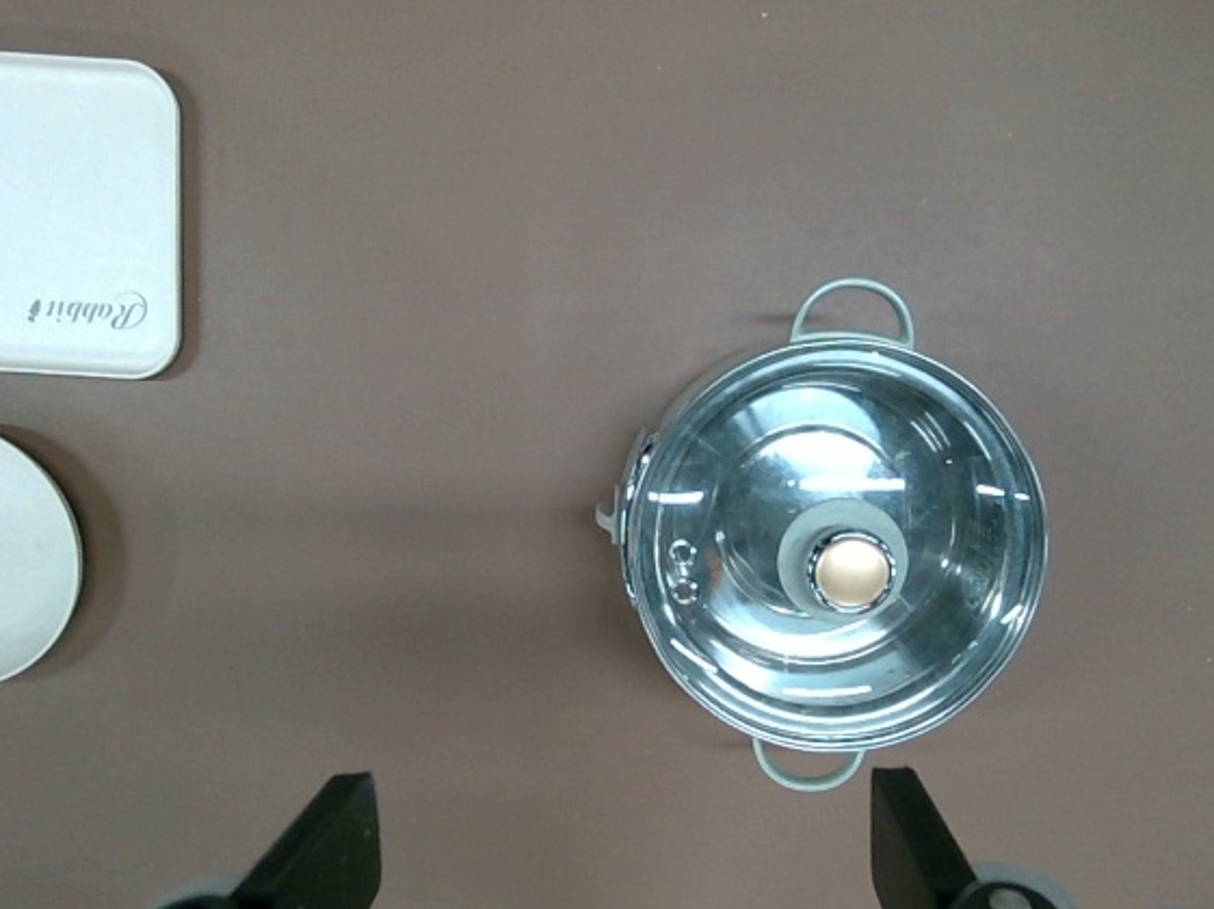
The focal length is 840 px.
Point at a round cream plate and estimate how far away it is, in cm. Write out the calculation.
Pixel: (16, 561)
Edge pixels: (33, 459), (33, 663)
Apparent size = 663 − 459 = 204 px
Real size ≈ 15.2 cm
Depth = focal length × real size / apparent size = 840 × 15.2 / 204 = 62.6 cm
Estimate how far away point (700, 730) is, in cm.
62.8
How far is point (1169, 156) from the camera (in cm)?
57.6
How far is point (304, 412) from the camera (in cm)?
60.8
